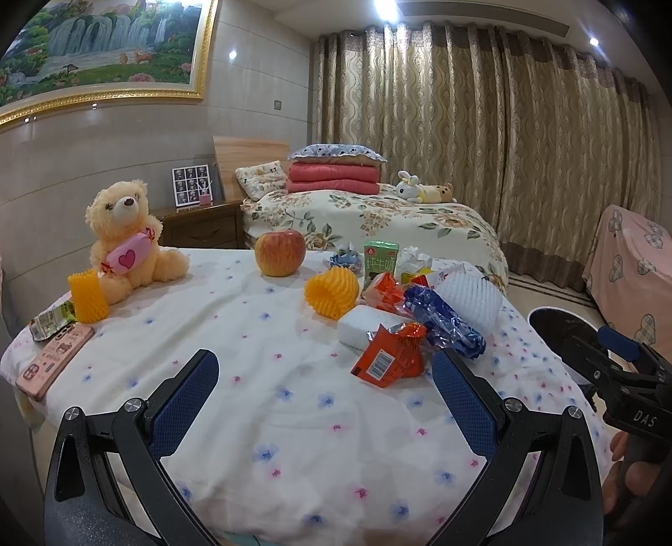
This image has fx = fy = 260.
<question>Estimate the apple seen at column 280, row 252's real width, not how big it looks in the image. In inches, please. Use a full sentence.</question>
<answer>The real width of the apple seen at column 280, row 252 is roughly 3.4 in.</answer>
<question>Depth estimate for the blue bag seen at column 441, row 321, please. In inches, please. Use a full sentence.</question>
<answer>The blue bag seen at column 441, row 321 sits 9.1 in from the camera.</answer>
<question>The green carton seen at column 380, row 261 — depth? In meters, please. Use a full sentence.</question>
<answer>The range from the camera to the green carton seen at column 380, row 261 is 0.356 m.</answer>
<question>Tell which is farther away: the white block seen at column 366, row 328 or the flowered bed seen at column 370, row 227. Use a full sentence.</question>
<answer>Comparing the white block seen at column 366, row 328 with the flowered bed seen at column 370, row 227, the object at greater depth is the flowered bed.</answer>
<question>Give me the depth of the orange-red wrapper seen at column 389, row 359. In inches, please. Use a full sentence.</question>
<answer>In camera coordinates, the orange-red wrapper seen at column 389, row 359 has a depth of 8.2 in.</answer>
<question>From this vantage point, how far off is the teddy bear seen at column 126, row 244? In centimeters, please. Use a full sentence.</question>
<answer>Measured from the camera, the teddy bear seen at column 126, row 244 is 33.4 cm away.</answer>
